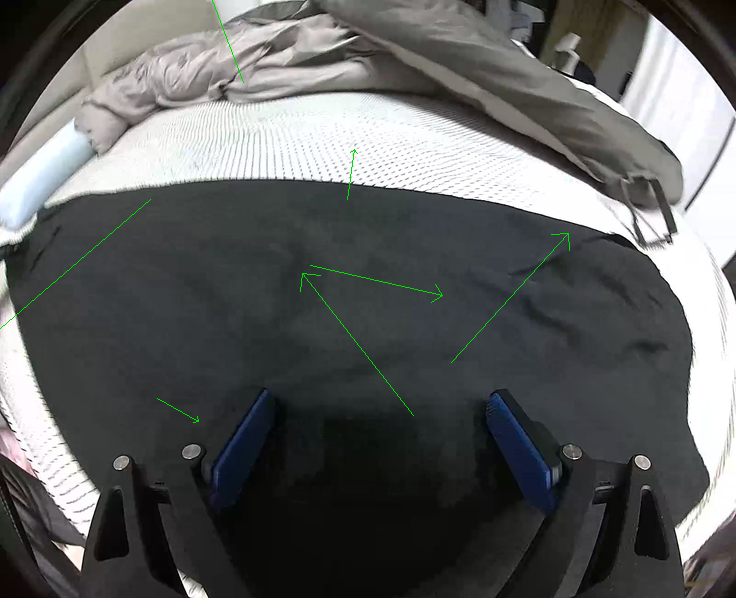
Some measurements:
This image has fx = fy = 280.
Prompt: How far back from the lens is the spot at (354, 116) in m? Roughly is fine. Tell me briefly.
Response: Depth: 0.36 m.

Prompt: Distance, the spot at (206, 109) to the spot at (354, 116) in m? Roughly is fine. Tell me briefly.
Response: Looks like 0.43 m.

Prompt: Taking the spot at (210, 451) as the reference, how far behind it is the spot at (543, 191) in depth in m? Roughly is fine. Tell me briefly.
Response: Close to 0.19 m.

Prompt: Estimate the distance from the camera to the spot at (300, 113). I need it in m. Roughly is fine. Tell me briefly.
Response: Close to 0.38 m.

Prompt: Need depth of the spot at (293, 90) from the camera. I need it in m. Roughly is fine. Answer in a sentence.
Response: It's 0.46 m away.

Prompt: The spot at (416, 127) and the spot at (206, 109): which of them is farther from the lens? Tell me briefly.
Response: the spot at (206, 109)

